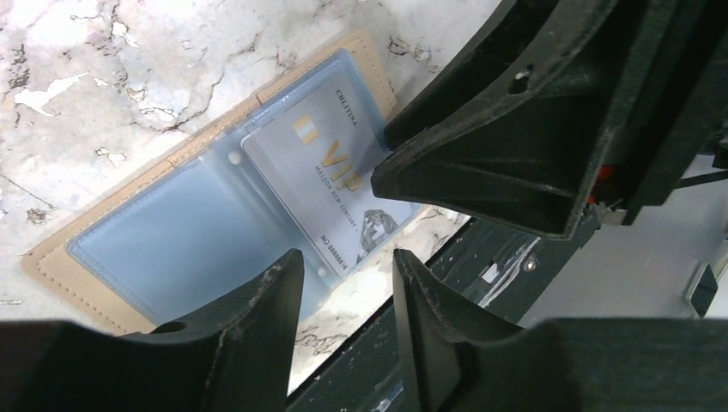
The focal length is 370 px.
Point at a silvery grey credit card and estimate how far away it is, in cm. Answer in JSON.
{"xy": [314, 152], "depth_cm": 16.7}
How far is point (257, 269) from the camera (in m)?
0.168
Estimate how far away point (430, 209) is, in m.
0.231
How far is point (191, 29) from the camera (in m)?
0.137
